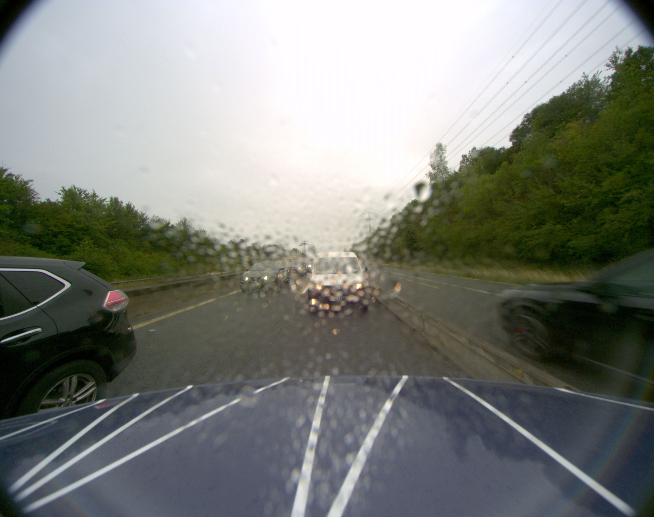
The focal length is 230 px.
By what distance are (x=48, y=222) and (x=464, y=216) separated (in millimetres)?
48687

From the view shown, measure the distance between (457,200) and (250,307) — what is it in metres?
31.1

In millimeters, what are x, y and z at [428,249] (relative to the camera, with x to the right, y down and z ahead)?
(12862, -1468, 29434)

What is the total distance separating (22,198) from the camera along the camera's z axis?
2771 centimetres

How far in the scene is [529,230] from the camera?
1505 centimetres

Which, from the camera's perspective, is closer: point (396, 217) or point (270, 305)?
point (270, 305)

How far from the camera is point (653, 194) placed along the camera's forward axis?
1007cm

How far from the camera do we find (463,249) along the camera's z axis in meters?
20.7

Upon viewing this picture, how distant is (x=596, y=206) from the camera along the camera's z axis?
1131cm

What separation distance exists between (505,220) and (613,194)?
7.85 meters

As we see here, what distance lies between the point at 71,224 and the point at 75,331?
40.5 meters

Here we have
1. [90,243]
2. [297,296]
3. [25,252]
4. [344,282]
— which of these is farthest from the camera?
[90,243]

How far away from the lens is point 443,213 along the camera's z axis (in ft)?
102

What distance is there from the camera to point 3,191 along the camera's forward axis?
2355cm

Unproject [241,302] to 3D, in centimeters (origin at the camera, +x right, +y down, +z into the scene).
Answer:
(-355, 171, 940)

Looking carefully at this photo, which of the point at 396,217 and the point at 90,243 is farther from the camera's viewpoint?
the point at 396,217

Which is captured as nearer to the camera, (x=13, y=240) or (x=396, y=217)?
(x=13, y=240)

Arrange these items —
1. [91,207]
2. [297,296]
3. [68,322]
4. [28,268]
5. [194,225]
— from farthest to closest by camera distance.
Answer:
[194,225], [91,207], [28,268], [297,296], [68,322]

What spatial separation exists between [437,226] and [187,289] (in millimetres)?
31724

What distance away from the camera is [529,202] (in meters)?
17.4

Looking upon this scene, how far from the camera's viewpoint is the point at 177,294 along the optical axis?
9.28m

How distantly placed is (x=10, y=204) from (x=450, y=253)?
50.6 m

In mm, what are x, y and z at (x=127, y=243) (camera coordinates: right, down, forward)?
(-33194, -2818, 37908)
